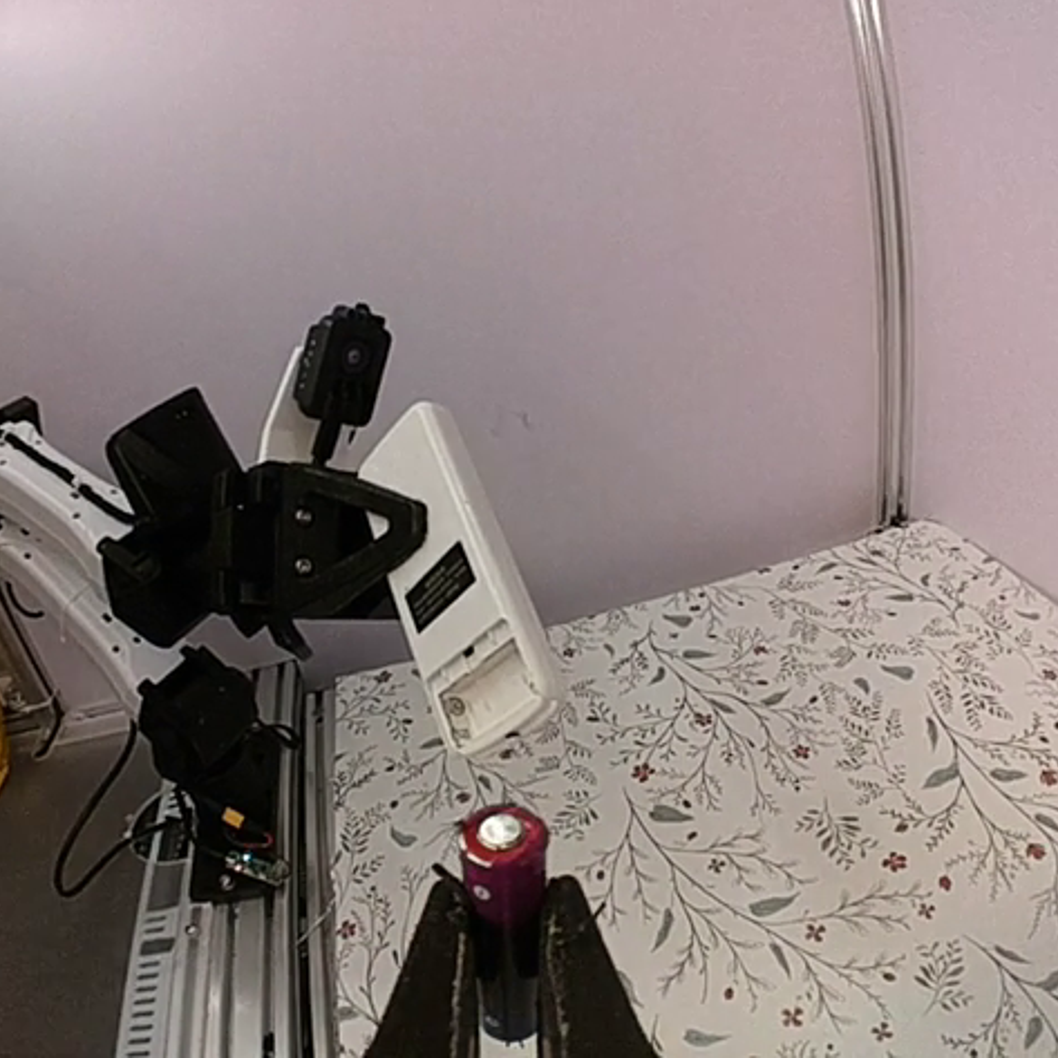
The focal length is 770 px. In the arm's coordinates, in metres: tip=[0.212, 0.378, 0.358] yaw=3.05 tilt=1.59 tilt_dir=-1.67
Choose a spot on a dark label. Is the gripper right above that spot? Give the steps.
Dark label: pixel (441, 587)
Where the gripper would land: (507, 907)
Gap right in the image ≈ -0.029 m
Gap up in the image ≈ 0.175 m
Image right, in the arm's axes = (cos(yaw), sin(yaw)) = (cos(3.05), sin(3.05)) = (-0.996, 0.091)
Image up, in the arm's axes = (-sin(yaw), cos(yaw)) = (-0.091, -0.996)
Move = gap right · image right + gap up · image up = -0.029 · (-0.996, 0.091) + 0.175 · (-0.091, -0.996) = (0.013, -0.177) m
New position = tip + move = (0.212, 0.378) + (0.013, -0.177) = (0.225, 0.201) m
Length of the move = √(0.013² + (-0.177)²) = 0.177 m
Lined up (within 0.02 m)? 0.177 ≥ 0.02, so no
